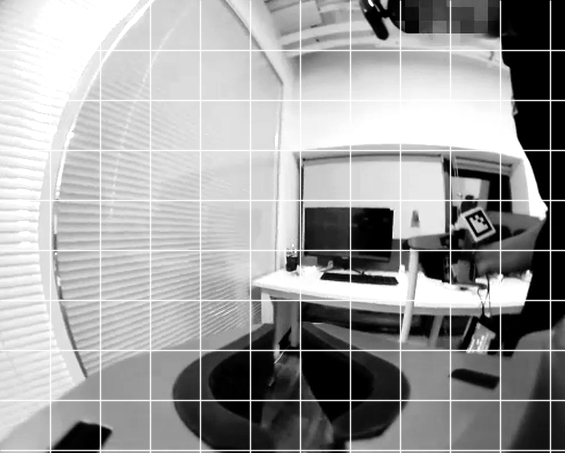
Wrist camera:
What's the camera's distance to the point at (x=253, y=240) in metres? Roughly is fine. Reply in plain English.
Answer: I'd estimate 1.01 meters.
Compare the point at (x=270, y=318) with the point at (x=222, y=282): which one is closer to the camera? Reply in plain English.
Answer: The point at (x=222, y=282), by the look of it.
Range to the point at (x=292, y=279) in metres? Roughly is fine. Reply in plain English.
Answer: The camera is 0.98 meters from the point at (x=292, y=279).
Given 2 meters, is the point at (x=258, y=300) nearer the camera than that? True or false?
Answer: True.
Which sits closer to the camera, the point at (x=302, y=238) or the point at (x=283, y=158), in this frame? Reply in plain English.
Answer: Pretty sure it's the point at (x=283, y=158).
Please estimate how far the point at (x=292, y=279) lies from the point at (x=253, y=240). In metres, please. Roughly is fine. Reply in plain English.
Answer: It comes to 0.33 meters.
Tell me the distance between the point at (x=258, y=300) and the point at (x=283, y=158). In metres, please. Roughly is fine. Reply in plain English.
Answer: They're about 1.07 meters apart.
